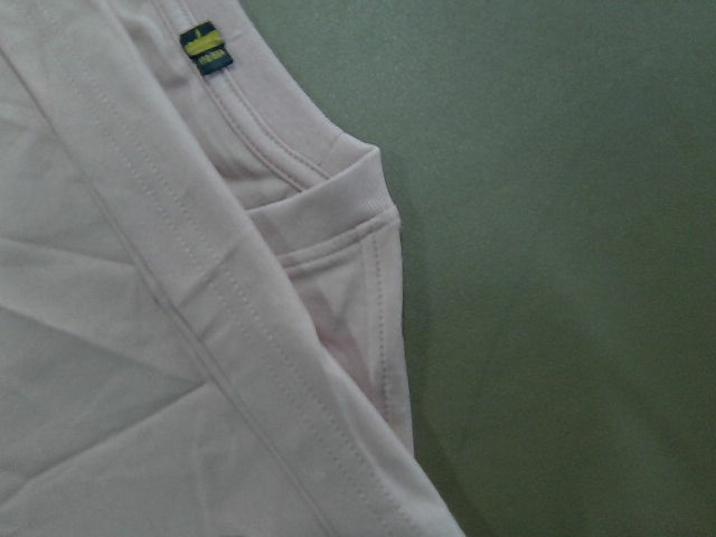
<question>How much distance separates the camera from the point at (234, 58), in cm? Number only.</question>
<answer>16.5</answer>
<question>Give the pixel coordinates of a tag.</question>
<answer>(207, 50)</answer>
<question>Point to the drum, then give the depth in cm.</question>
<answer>Drum not found</answer>
